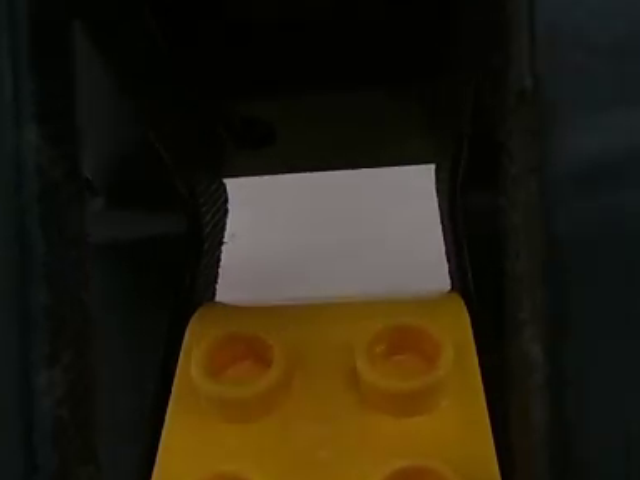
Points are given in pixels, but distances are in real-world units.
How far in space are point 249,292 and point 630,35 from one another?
0.405 feet

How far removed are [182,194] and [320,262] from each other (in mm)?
80

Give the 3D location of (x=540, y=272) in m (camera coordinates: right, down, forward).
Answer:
(0.016, 0.002, 0.045)

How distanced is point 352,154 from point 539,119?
0.210 ft

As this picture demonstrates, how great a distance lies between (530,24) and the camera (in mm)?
43

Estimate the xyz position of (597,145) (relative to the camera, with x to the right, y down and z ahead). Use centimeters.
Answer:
(1.8, -0.6, 4.3)

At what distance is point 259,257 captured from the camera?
0.167 metres

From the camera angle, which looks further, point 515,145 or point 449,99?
point 449,99

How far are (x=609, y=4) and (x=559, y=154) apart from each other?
0.010m

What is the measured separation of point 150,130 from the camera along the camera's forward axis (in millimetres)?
76

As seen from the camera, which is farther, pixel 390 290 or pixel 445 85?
pixel 390 290

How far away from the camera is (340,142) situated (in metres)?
0.104

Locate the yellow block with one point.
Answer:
(324, 439)

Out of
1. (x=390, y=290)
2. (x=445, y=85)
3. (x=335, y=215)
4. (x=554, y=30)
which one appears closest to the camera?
(x=554, y=30)

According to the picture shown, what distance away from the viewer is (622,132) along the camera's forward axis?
43 mm

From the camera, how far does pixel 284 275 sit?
161 millimetres

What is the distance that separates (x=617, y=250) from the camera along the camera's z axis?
0.043 meters

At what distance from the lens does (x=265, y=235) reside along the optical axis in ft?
0.569
